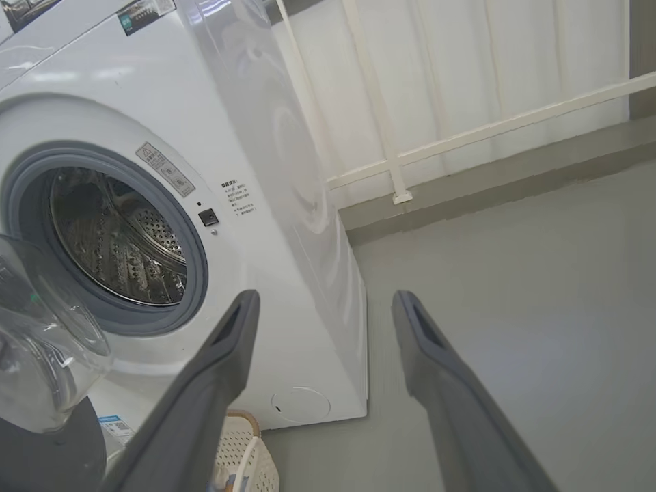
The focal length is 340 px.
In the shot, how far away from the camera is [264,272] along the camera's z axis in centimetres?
45.5

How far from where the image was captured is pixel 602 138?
114.3cm

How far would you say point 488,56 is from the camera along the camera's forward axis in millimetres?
1074

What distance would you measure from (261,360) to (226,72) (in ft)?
1.358

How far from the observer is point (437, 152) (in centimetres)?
112.5

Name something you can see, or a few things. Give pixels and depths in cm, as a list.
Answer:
- machine [288, 225]: 45.3 cm
- white railing [503, 125]: 108.5 cm

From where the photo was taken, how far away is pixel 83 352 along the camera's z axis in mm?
361

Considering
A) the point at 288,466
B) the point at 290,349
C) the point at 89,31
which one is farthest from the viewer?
the point at 288,466

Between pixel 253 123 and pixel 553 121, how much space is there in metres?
1.234

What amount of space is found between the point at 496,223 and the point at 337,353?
76.0 centimetres

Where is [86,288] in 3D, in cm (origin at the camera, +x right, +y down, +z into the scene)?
(-43.2, 7.7, 57.9)

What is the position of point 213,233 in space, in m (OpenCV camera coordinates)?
(-0.155, -0.017, 0.451)

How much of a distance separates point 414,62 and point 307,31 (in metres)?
0.354

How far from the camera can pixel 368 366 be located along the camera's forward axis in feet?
2.215

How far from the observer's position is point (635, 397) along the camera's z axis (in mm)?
493

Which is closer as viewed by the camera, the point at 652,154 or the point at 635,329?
the point at 635,329

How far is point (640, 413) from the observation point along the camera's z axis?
1.552 ft

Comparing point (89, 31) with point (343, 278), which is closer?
point (89, 31)
